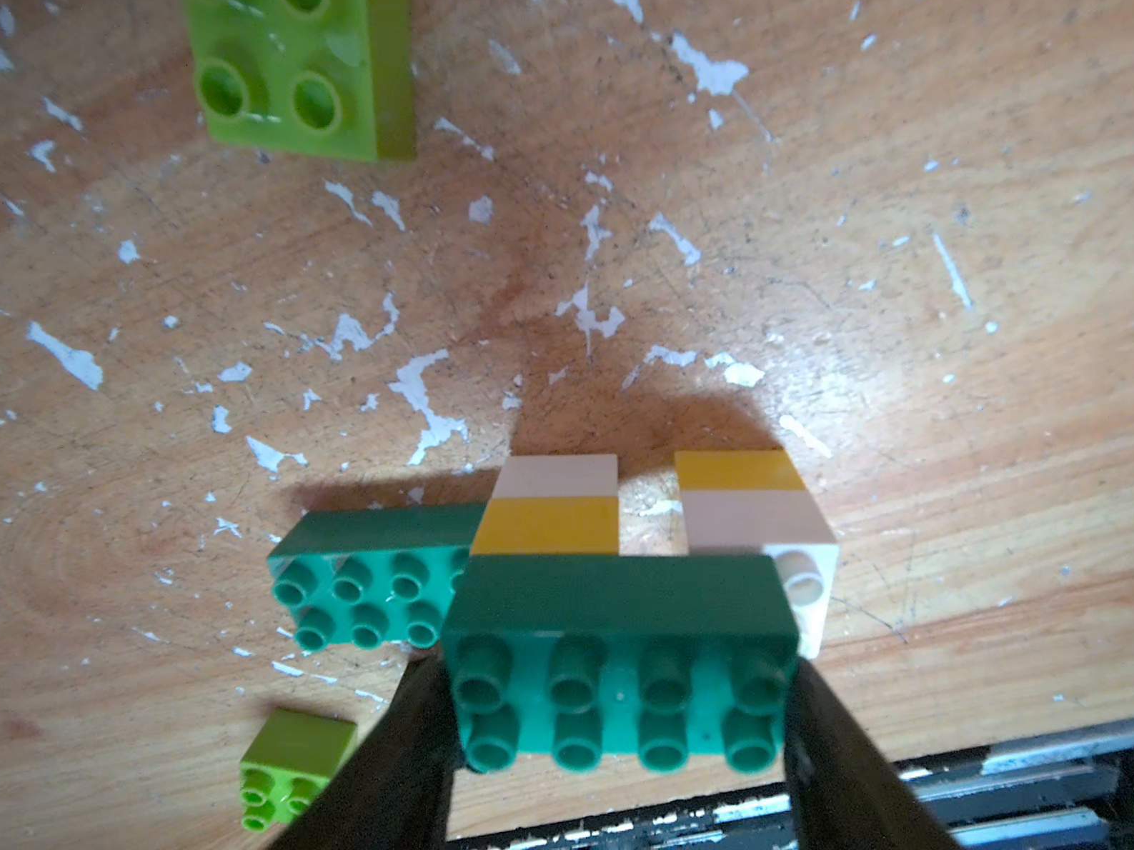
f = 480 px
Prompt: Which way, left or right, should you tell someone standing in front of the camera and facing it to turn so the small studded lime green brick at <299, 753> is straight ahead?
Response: right

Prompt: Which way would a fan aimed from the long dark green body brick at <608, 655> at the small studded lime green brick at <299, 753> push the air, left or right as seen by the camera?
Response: left

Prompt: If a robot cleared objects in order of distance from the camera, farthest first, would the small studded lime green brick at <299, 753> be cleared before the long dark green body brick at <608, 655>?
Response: yes

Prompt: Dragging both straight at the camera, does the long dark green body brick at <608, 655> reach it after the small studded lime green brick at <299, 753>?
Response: no

